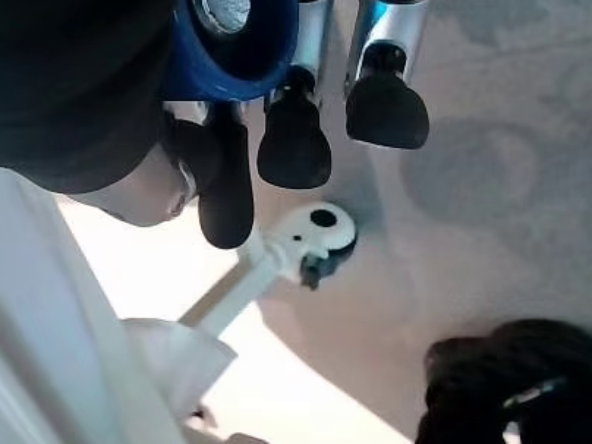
[INFO] pixel (97, 63) depth (from camera): 52 mm
[INFO] depth order pixel (280, 129) vs pixel (575, 46) - farther: pixel (575, 46)
[INFO] farther from viewpoint pixel (529, 30) vs pixel (356, 365): pixel (356, 365)
[INFO] distance between pixel (280, 129) and pixel (97, 63): 70 mm
[INFO] which farther pixel (213, 95) or pixel (2, 106): pixel (213, 95)
[INFO] pixel (356, 365) ↔ pixel (575, 46) distance: 617 mm
